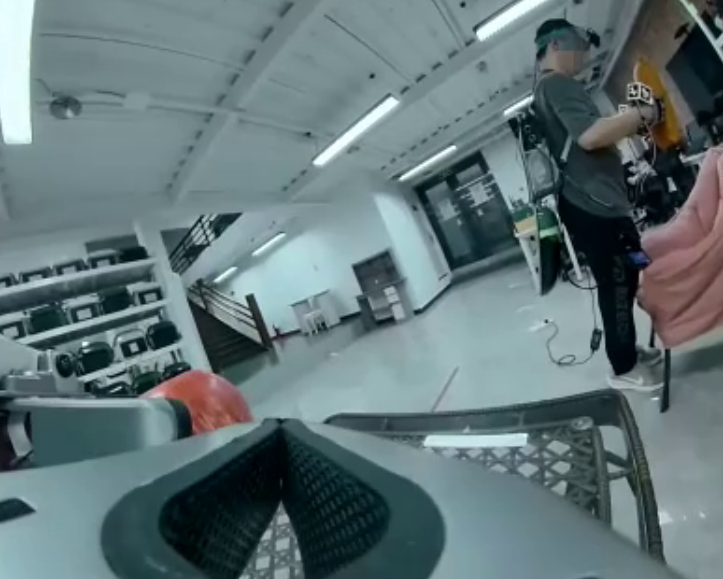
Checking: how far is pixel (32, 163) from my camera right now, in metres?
About 1.199 m from the camera.
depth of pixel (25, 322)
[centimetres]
Approximately 116.0 cm.
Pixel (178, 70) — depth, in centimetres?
Its depth is about 147.0 cm.
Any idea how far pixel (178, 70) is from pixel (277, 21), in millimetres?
My estimate is 843 mm.
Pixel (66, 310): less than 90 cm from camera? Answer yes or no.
no
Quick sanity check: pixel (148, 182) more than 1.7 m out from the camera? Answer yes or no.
yes
